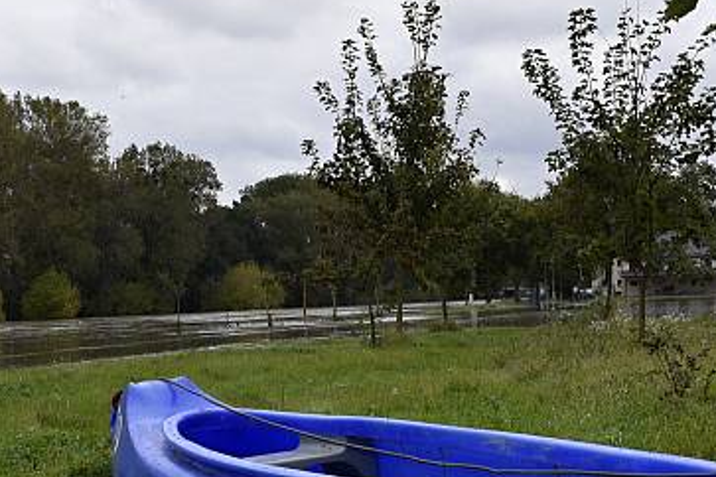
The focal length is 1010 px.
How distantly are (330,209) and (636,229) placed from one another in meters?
8.07

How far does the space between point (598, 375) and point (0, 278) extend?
1836 inches

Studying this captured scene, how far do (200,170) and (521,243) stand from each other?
103 feet

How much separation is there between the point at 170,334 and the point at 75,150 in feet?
102

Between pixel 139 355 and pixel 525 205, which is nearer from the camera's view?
pixel 139 355

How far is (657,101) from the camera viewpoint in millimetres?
13492

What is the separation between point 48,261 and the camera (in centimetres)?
5383

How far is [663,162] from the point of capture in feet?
44.3

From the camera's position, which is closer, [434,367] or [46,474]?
[46,474]

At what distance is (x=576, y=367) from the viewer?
11103 mm

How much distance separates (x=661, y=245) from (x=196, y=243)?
49.7m

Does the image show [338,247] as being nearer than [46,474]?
No

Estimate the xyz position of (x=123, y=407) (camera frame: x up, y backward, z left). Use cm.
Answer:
(-101, -627, 137)

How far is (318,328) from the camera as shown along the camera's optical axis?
96.0 ft

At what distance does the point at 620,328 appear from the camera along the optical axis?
50.6ft

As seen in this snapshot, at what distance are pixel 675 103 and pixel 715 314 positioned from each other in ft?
19.6

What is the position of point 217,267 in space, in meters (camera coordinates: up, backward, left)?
(-1.87, -65.83, 8.62)

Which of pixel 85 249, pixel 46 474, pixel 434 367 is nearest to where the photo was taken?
pixel 46 474

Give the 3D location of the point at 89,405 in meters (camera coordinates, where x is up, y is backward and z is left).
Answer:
(-1.66, -10.45, 2.61)

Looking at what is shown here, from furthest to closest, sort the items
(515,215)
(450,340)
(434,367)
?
(515,215) → (450,340) → (434,367)

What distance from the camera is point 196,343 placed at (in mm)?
23428

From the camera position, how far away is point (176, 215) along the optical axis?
60.9 meters

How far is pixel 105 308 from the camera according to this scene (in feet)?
181
